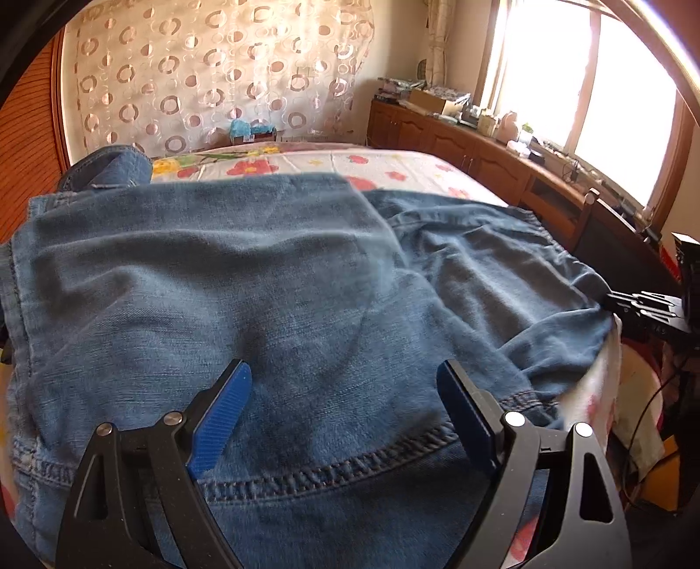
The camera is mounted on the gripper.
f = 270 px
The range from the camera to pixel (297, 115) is 1.6 meters.
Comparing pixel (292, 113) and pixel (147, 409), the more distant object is pixel (292, 113).
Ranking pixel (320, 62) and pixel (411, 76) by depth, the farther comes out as pixel (411, 76).
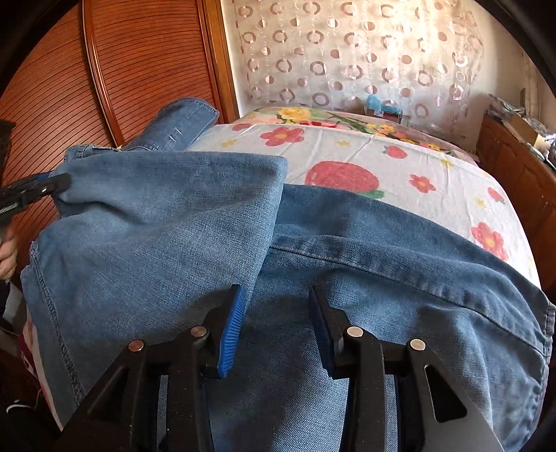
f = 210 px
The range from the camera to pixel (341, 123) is 1.0 meters.
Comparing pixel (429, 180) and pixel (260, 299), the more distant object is pixel (429, 180).
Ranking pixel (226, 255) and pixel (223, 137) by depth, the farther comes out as pixel (223, 137).
